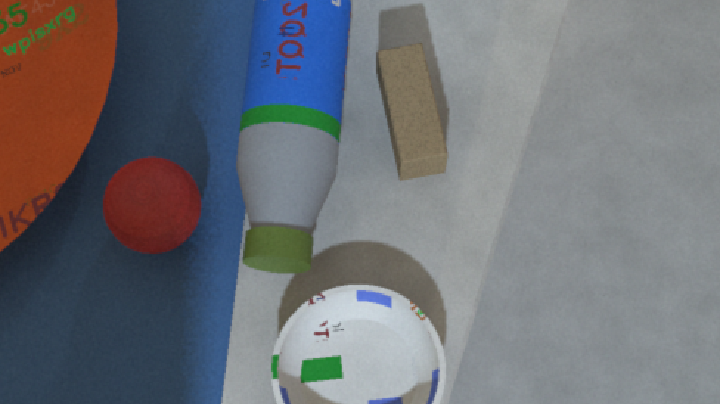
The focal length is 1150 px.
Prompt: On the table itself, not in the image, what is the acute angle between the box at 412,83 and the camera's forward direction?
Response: Around 10°

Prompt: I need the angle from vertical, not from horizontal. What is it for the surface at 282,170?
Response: Around 71°

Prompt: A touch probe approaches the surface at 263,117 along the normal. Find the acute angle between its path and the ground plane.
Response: Around 62°

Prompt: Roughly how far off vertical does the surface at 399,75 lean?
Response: Around 90°

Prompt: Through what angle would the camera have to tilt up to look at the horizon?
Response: Around 72°

